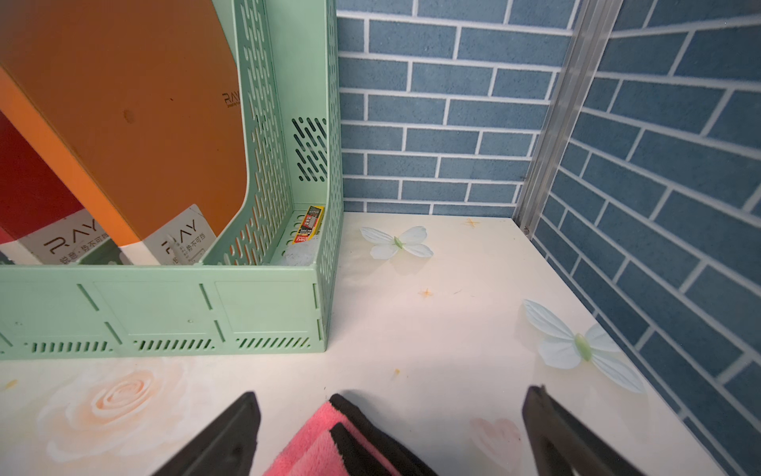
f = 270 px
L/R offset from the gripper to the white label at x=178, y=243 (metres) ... left: 0.168
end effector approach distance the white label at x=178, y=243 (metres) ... 0.130
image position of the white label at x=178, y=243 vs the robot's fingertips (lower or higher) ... higher
